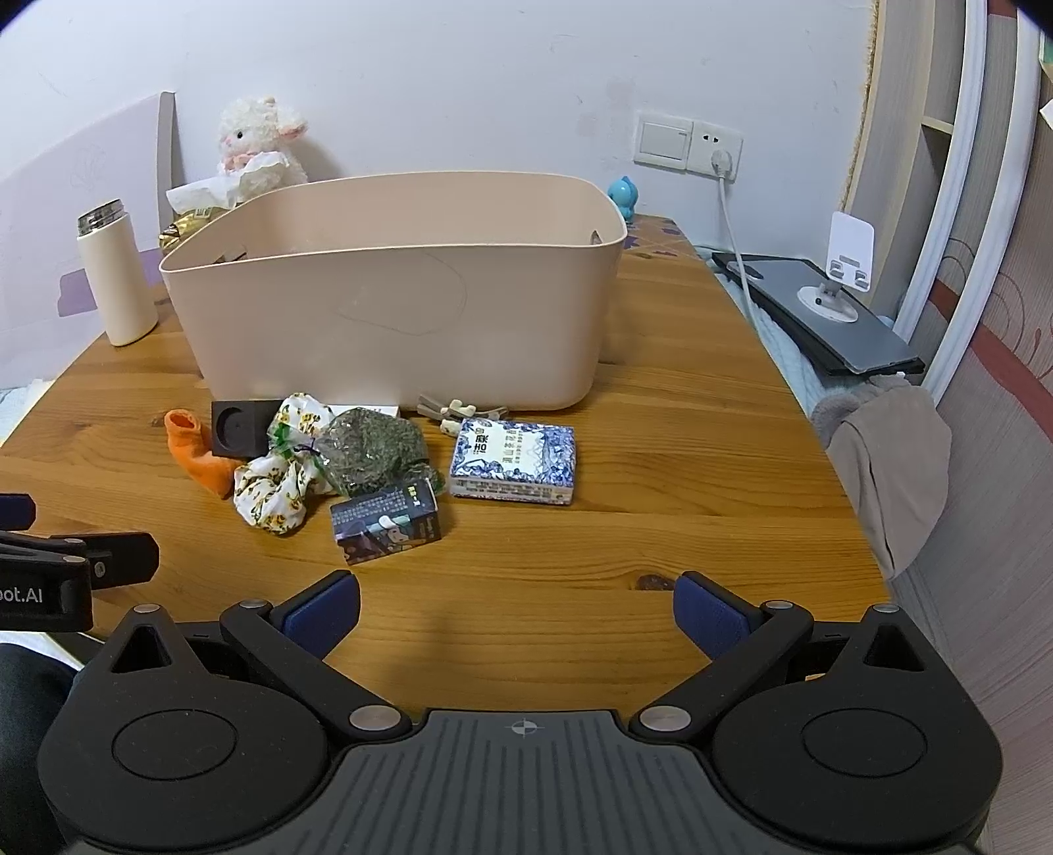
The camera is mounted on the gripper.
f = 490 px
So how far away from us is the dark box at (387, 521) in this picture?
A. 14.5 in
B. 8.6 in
B
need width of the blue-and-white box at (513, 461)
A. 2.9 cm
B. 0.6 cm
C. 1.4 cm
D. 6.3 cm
D
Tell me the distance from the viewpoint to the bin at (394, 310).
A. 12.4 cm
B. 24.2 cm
B
